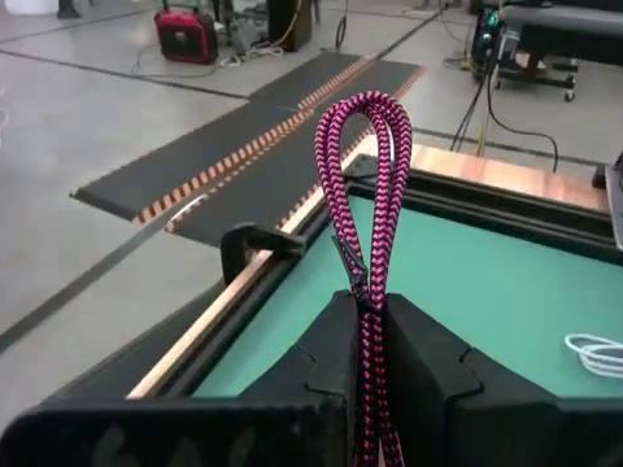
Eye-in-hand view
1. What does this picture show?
It shows a robot gripper holding a folded loop of cord above a work table in a workshop-like room.
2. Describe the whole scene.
A dark gripper holds a looped, patterned cord upright over a table with a green surface and a black and wooden border. A white coiled cable lies on the right side of the table. Behind it is a grey floor with dark mats that have striped edges, along with some equipment and loose cables.
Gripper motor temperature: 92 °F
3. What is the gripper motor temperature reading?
The gripper motor temperature reads 92 °F.
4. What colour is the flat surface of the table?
Green
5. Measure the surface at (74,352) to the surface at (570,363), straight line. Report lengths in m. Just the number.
1.44
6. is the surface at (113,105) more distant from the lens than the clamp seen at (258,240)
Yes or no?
Yes
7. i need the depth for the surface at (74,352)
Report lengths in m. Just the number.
1.35
